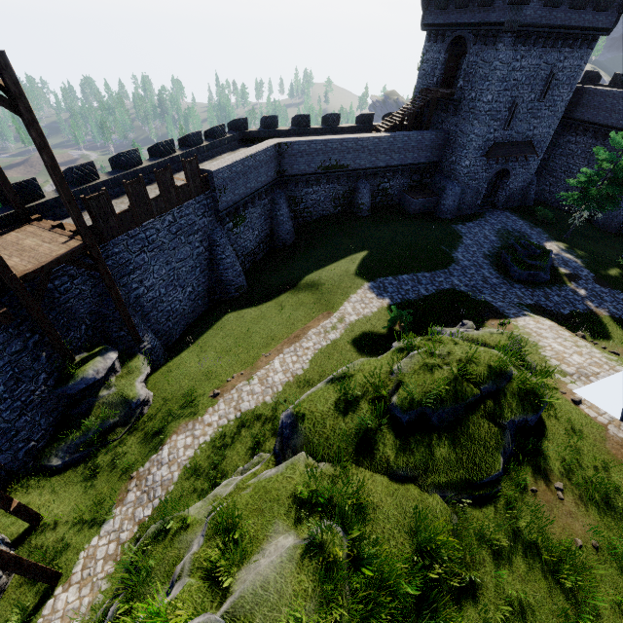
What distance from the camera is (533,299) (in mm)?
20484

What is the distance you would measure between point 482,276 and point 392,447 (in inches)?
726

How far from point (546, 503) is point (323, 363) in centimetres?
1012

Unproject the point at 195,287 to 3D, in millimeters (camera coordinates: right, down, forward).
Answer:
(-7965, -1633, 21328)

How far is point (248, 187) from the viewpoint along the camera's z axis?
74.5ft

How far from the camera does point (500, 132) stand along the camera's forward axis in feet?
90.5

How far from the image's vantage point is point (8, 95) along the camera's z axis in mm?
9688

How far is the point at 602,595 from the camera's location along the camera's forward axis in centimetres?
665

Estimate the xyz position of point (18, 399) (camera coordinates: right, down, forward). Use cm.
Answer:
(-1098, 329, 1165)

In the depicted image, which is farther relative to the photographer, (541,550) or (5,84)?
(5,84)

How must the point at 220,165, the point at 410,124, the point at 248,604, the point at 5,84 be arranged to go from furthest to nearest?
the point at 410,124
the point at 220,165
the point at 5,84
the point at 248,604

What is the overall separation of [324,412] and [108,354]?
11.4 meters

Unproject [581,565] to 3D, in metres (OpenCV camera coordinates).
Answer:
(6.10, 5.72, 7.03)

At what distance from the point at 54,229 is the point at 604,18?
131 ft

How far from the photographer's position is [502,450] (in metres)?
8.45

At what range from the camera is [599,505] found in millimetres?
7945

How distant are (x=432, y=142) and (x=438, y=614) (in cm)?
3304

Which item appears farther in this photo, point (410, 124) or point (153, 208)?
point (410, 124)

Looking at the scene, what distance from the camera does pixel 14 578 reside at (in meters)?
9.79

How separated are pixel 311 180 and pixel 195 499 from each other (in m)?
25.3

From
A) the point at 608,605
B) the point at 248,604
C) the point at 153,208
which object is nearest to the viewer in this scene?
the point at 248,604

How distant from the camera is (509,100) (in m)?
25.9

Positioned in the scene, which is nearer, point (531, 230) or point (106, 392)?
point (106, 392)
